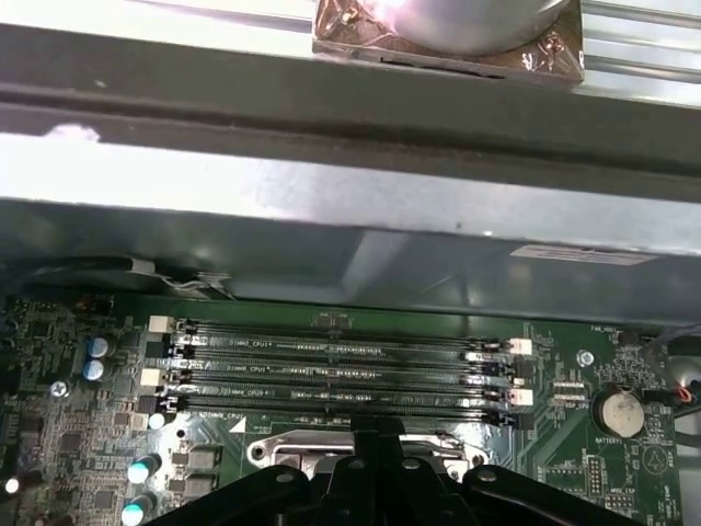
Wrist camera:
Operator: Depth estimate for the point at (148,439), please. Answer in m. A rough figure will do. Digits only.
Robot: 0.18
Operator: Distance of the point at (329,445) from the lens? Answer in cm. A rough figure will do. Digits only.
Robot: 18
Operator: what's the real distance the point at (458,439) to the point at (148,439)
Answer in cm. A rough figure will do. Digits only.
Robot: 13
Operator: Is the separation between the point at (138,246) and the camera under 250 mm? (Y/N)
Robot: Y
